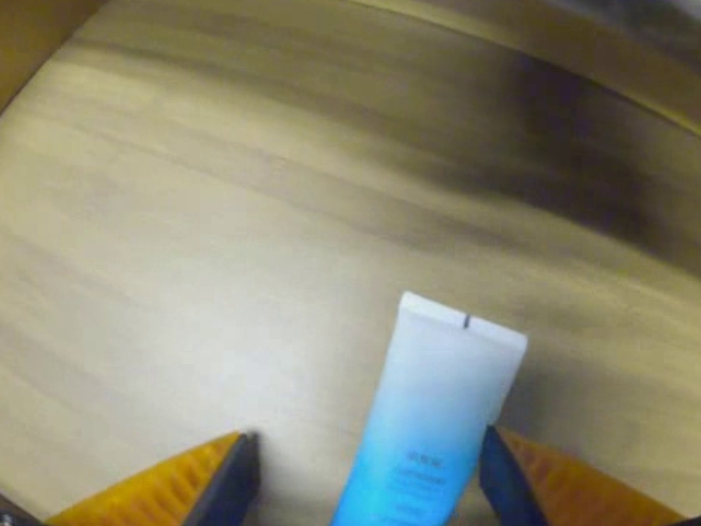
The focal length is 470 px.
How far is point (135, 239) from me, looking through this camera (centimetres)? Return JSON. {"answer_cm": 17.8}
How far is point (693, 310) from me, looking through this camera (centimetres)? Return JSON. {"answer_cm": 15.9}
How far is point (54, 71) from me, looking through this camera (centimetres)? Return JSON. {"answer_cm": 20.2}
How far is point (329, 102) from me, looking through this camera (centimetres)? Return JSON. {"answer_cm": 19.4}
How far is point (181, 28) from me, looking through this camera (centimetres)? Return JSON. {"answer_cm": 21.2}
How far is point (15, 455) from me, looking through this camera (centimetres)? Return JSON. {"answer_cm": 15.5}
